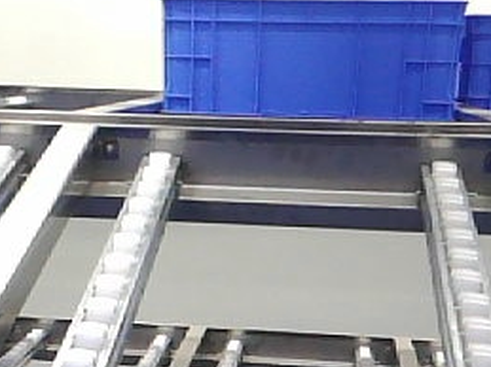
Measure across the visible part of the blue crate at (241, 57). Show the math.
Physical size ~ 42.2 cm
Edge pixels: (165, 56), (456, 61)
Size in the image = sqrt((456 - 165)**2 + (61 - 56)**2) = 291 px
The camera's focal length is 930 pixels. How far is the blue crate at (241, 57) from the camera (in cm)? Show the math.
Distance = focal length * physical size / size in the image = 930 * 42.2 / 291 = 134.9 cm
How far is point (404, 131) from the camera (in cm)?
101.6
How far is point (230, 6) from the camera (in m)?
1.354
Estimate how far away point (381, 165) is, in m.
1.016
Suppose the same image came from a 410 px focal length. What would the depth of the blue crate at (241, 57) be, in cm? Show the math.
Distance = focal length * physical size / size in the image = 410 * 42.2 / 291 = 59.5 cm
